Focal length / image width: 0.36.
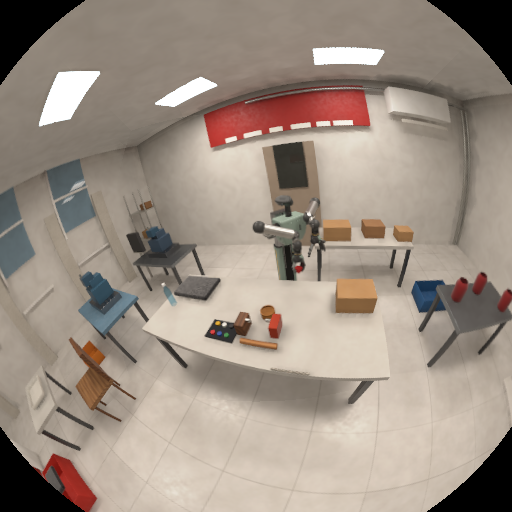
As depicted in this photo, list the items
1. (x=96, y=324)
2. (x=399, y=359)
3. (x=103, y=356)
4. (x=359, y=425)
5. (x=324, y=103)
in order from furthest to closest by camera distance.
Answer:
1. (x=324, y=103)
2. (x=103, y=356)
3. (x=96, y=324)
4. (x=399, y=359)
5. (x=359, y=425)

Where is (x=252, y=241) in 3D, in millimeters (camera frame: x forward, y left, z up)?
(4325, 82, 339)

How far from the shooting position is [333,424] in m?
1.025

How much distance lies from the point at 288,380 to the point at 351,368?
0.927 meters

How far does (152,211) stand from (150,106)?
3.263 metres

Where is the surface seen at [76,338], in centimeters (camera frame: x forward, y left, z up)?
(225.6, 371.3, -170.6)

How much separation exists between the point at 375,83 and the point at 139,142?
5566 millimetres

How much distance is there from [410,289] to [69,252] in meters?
6.093

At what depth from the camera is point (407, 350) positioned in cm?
136.9

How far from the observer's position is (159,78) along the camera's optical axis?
4.174 feet

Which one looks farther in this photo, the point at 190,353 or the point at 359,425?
the point at 190,353

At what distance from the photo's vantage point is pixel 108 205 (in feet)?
11.001

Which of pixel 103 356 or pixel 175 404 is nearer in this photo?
pixel 175 404

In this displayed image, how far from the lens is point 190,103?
243.4 cm

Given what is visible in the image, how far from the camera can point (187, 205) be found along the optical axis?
4.364 m

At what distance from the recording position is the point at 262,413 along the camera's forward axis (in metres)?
1.270

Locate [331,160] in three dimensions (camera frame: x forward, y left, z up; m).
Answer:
(2.854, -1.366, 1.727)

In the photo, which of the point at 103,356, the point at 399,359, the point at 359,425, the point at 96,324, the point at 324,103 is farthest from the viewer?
the point at 324,103

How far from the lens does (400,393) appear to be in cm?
102.0

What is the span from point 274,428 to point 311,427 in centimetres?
32.4

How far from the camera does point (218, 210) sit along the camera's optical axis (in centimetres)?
416.8

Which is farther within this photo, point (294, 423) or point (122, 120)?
point (122, 120)

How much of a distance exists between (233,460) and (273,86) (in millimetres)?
5064
